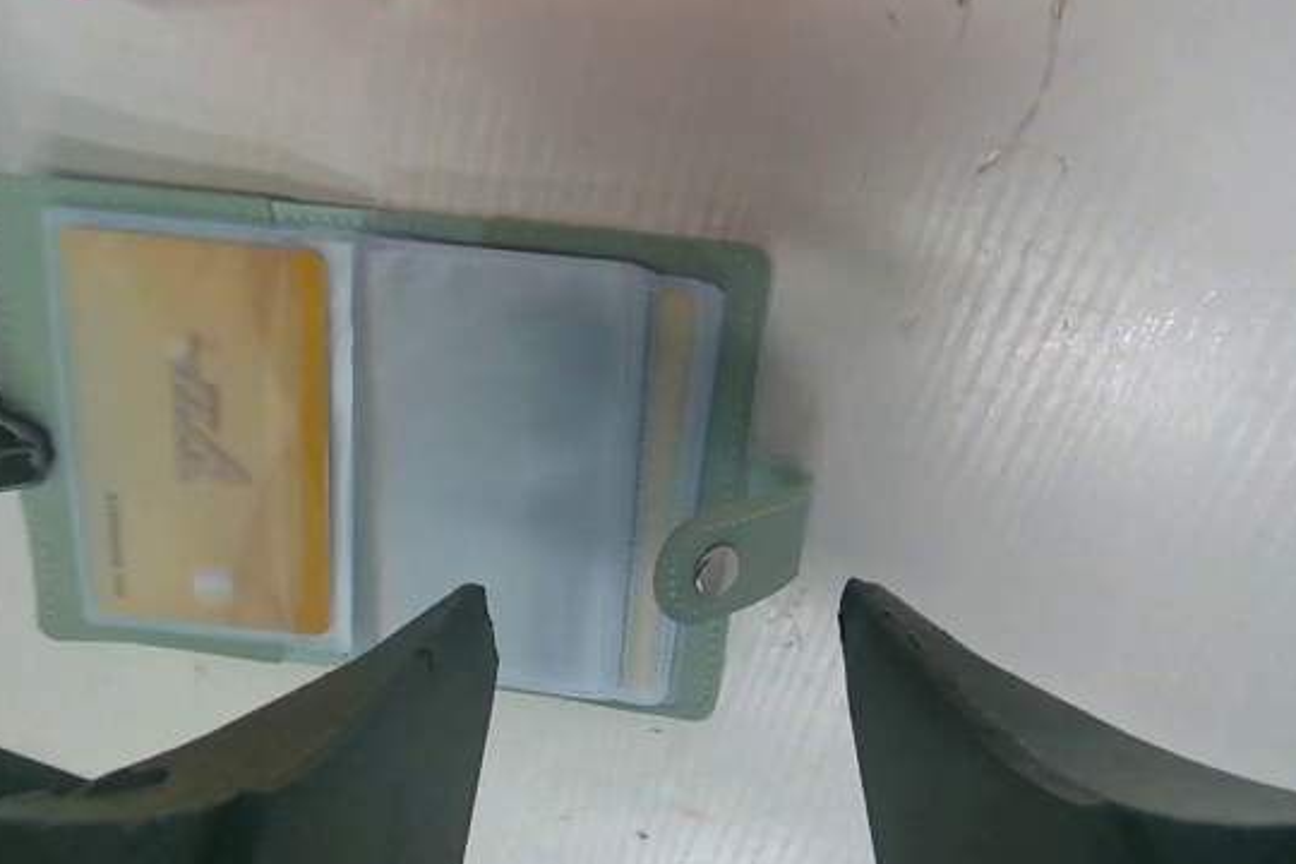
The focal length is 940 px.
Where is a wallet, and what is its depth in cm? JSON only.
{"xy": [325, 414], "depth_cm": 19.3}
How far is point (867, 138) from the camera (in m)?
0.178
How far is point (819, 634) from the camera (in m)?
0.206
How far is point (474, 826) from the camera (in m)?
0.233
